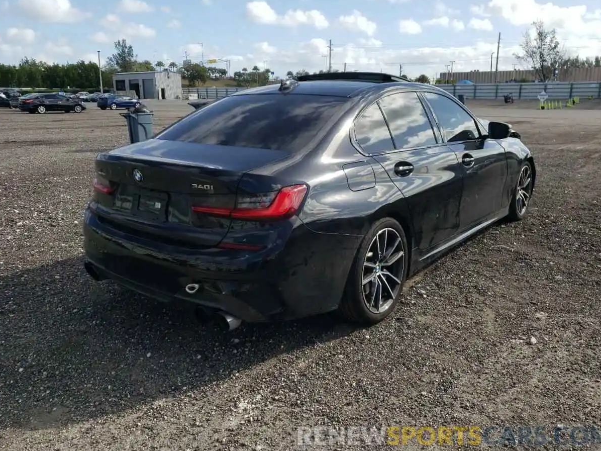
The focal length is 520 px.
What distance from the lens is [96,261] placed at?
3.47 metres

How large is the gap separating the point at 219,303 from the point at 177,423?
0.65 m

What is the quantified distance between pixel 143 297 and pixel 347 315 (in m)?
1.61

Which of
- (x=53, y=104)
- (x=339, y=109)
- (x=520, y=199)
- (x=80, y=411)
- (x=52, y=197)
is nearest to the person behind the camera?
(x=80, y=411)

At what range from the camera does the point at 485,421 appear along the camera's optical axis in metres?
2.61

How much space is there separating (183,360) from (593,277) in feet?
11.4

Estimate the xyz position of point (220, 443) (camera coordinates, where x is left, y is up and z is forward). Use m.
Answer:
(0.38, -1.04, 2.48)

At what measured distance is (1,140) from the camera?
50.4 ft

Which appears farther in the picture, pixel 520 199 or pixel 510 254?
pixel 520 199

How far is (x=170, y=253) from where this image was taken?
2.98 meters

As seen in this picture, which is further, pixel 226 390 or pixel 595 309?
pixel 595 309

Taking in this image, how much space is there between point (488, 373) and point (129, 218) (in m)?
2.36

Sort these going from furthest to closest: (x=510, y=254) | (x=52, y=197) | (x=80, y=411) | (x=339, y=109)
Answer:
1. (x=52, y=197)
2. (x=510, y=254)
3. (x=339, y=109)
4. (x=80, y=411)

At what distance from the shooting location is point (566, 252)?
504cm

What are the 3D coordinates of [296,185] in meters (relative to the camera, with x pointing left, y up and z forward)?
(0.02, 0.23, 2.96)

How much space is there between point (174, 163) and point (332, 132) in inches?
40.7

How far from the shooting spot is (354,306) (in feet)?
11.1

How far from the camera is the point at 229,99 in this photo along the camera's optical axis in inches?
165

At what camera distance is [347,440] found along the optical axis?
2483mm

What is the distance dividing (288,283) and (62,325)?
1.76 metres

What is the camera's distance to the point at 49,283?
4.32 metres

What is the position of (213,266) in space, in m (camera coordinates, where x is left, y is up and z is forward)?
(0.48, -0.22, 2.86)

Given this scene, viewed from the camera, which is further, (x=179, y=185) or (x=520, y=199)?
(x=520, y=199)
